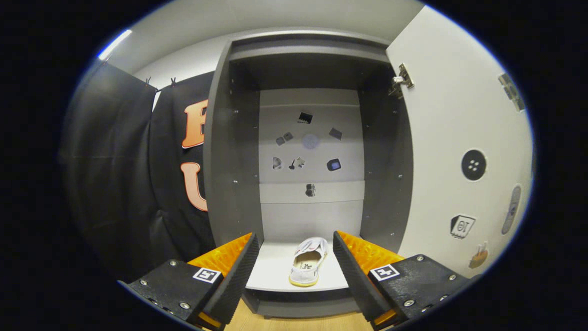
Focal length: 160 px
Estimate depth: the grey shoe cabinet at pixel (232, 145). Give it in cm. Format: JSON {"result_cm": 31.4}
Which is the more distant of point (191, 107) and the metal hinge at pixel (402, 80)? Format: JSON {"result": "point (191, 107)"}
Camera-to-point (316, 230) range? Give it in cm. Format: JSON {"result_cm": 50.7}
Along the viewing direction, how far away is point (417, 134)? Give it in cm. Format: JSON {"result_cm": 21.5}
